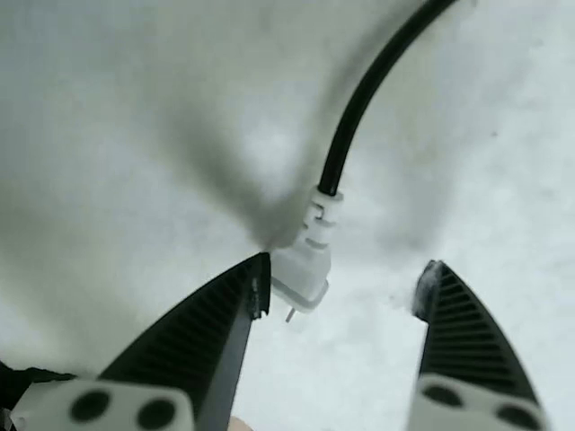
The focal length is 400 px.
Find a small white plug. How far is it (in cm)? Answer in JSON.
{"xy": [300, 265], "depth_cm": 12.0}
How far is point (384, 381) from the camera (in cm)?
16.2
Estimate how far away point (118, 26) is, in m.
0.10
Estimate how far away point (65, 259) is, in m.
0.15
